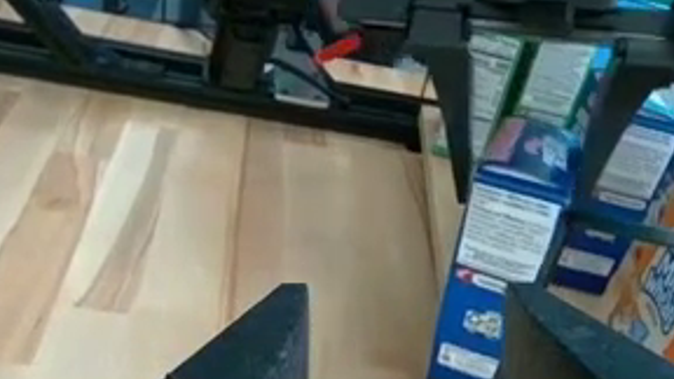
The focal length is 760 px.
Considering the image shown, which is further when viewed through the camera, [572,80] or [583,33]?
[572,80]

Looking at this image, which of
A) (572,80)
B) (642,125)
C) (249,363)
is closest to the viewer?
(249,363)

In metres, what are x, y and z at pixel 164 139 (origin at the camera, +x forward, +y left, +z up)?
(0.623, 0.139, 0.041)

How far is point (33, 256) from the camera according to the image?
46.4 cm

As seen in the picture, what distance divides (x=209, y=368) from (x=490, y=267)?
0.274m

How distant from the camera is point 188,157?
606mm

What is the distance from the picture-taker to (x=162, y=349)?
0.420 metres

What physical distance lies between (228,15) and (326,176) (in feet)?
0.529

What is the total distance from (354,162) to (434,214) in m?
0.143

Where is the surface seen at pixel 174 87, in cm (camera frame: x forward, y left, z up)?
(67.3, 14.2, 8.9)

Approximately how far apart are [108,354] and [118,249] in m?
0.093

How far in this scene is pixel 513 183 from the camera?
320mm

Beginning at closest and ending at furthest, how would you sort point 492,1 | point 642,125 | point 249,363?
1. point 249,363
2. point 492,1
3. point 642,125

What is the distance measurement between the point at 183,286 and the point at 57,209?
109 millimetres

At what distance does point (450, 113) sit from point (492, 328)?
100mm

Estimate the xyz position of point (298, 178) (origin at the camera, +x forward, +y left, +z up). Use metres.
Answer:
(0.615, 0.031, 0.008)

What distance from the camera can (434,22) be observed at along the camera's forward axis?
1.070 feet

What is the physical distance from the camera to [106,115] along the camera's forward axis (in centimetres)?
63.3

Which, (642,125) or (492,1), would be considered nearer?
(492,1)

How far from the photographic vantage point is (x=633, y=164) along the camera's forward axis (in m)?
0.432

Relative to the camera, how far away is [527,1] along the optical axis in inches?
12.44

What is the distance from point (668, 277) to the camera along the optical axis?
0.363 m

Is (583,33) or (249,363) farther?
(583,33)
